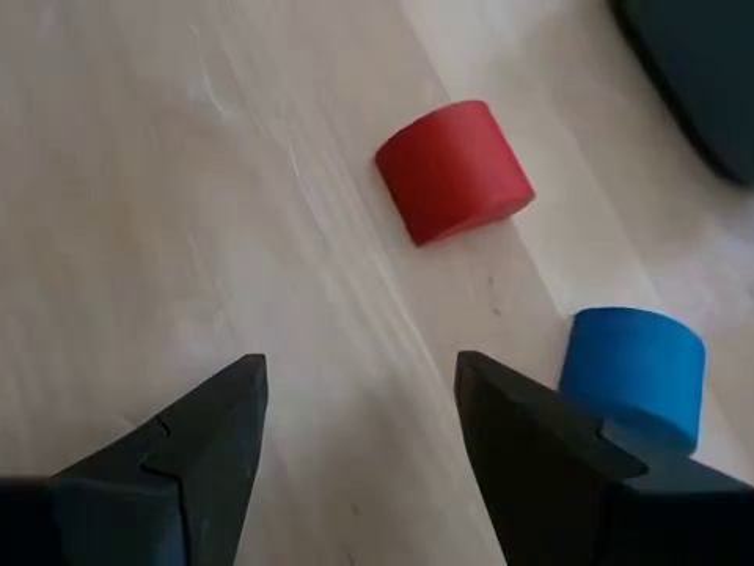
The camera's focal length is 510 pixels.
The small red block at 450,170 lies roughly 5.6 cm from the fingertips.
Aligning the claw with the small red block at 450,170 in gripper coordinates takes 2.3 cm to the right and 3.8 cm up.
